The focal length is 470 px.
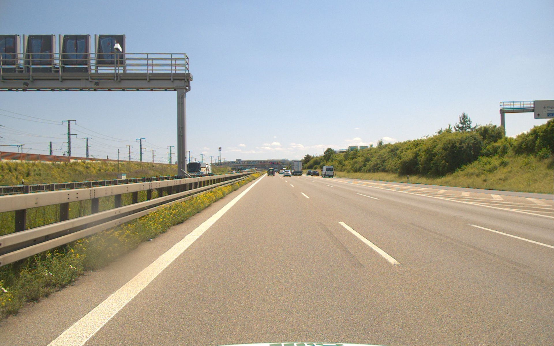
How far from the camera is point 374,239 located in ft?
33.1

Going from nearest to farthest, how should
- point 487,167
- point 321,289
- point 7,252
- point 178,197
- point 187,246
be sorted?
point 7,252 < point 321,289 < point 187,246 < point 178,197 < point 487,167

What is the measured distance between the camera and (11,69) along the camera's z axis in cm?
2523

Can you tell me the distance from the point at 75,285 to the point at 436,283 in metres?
4.76

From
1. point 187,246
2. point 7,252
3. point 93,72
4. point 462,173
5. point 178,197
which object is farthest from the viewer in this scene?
point 462,173

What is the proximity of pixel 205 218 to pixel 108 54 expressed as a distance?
48.6 feet

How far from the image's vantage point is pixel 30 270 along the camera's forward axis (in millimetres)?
5727

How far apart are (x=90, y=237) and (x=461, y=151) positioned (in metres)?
59.8

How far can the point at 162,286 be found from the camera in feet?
19.8

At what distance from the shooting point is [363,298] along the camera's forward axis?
18.3 ft

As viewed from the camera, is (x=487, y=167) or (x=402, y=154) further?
(x=402, y=154)

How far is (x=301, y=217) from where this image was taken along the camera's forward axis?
14.7 metres

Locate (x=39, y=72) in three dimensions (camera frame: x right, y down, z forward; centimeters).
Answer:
(-1317, -508, 2531)

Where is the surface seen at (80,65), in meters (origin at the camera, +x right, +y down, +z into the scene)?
(-10.92, -5.44, 25.35)

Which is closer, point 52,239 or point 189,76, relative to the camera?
point 52,239

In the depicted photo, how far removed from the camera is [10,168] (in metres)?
58.3

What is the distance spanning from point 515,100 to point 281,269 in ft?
245

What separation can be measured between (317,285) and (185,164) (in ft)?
63.2

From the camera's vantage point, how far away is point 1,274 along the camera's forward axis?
5447mm

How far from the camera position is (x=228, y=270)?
7116 millimetres

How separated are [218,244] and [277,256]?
71.1 inches

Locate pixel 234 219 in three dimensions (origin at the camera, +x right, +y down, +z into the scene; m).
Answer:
(-1.41, 1.41, 13.94)
